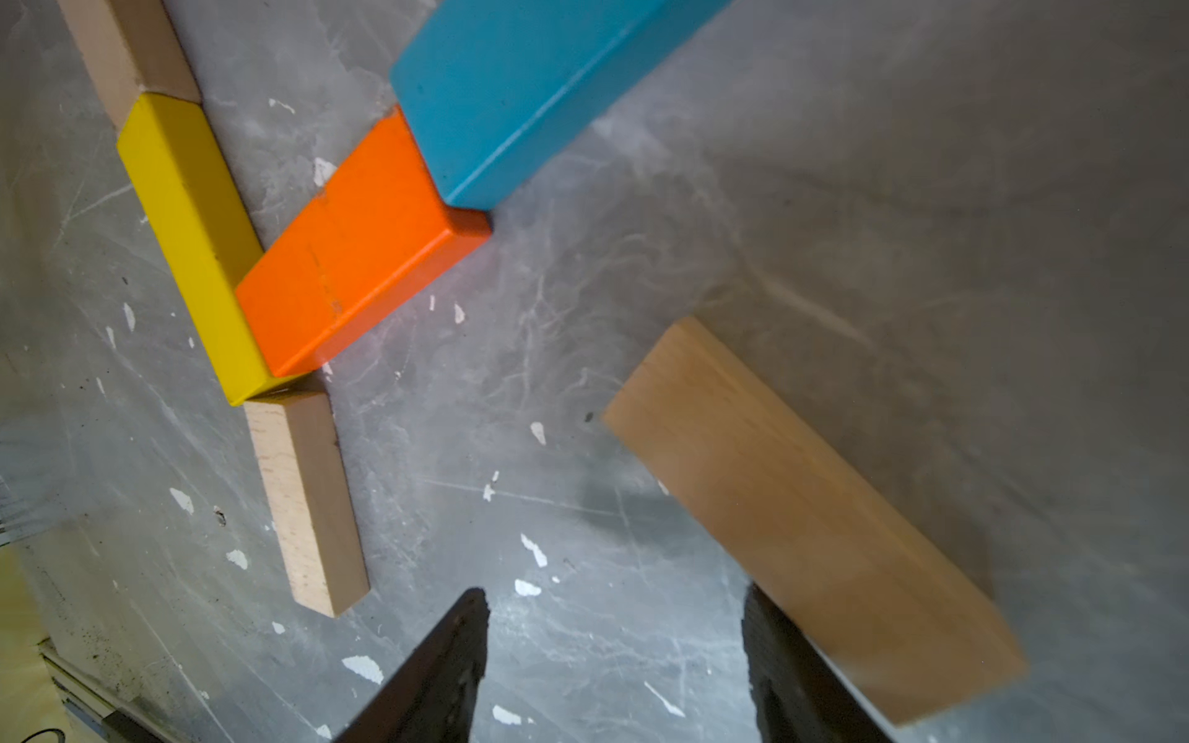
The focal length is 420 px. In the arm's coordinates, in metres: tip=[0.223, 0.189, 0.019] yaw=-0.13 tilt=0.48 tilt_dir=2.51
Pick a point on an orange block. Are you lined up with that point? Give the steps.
Orange block: at (378, 236)
Going straight down, the gripper lands at: (637, 567)
Error right in the image ≈ -0.064 m
Error up in the image ≈ 0.078 m
Image right, in the arm's axes = (cos(yaw), sin(yaw)) = (cos(-0.13), sin(-0.13)) = (0.992, -0.130)
Image up, in the arm's axes = (-sin(yaw), cos(yaw)) = (0.130, 0.992)
Move = error right × image right + error up × image up = -0.064 × (0.992, -0.130) + 0.078 × (0.130, 0.992) = (-0.053, 0.086) m
Target = tip + move = (0.223, 0.189) + (-0.053, 0.086) = (0.170, 0.275) m
Length of the move = √((-0.053)² + 0.086²) = 0.101 m
Lined up (within 0.02 m)? 0.101 ≥ 0.02, so no
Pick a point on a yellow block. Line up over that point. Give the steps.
Yellow block: at (171, 156)
Going straight down, the gripper lands at: (637, 567)
Error right in the image ≈ -0.149 m
Error up in the image ≈ 0.101 m
Image right, in the arm's axes = (cos(yaw), sin(yaw)) = (cos(-0.13), sin(-0.13)) = (0.992, -0.130)
Image up, in the arm's axes = (-sin(yaw), cos(yaw)) = (0.130, 0.992)
Move = error right × image right + error up × image up = -0.149 × (0.992, -0.130) + 0.101 × (0.130, 0.992) = (-0.135, 0.120) m
Target = tip + move = (0.223, 0.189) + (-0.135, 0.120) = (0.088, 0.309) m
Length of the move = √((-0.135)² + 0.120²) = 0.181 m
Already lined up (within 0.02 m)? 0.181 ≥ 0.02, so no
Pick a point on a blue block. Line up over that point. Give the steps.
Blue block: at (509, 70)
Going straight down, the gripper lands at: (637, 567)
Error right in the image ≈ -0.021 m
Error up in the image ≈ 0.105 m
Image right, in the arm's axes = (cos(yaw), sin(yaw)) = (cos(-0.13), sin(-0.13)) = (0.992, -0.130)
Image up, in the arm's axes = (-sin(yaw), cos(yaw)) = (0.130, 0.992)
Move = error right × image right + error up × image up = -0.021 × (0.992, -0.130) + 0.105 × (0.130, 0.992) = (-0.007, 0.107) m
Target = tip + move = (0.223, 0.189) + (-0.007, 0.107) = (0.216, 0.296) m
Length of the move = √((-0.007)² + 0.107²) = 0.107 m
Already lined up (within 0.02 m)? 0.107 ≥ 0.02, so no
